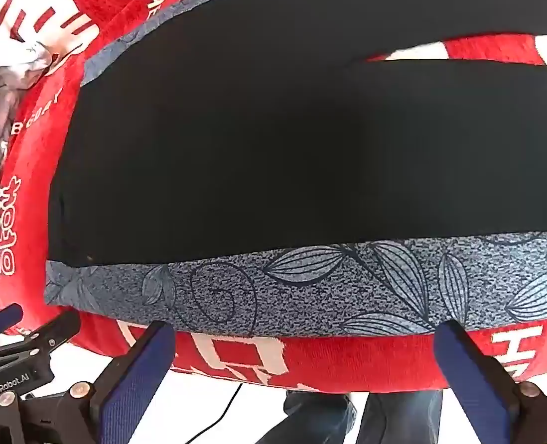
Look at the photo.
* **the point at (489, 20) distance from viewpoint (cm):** 14.7
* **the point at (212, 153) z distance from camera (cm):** 22.2
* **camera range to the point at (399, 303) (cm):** 16.1
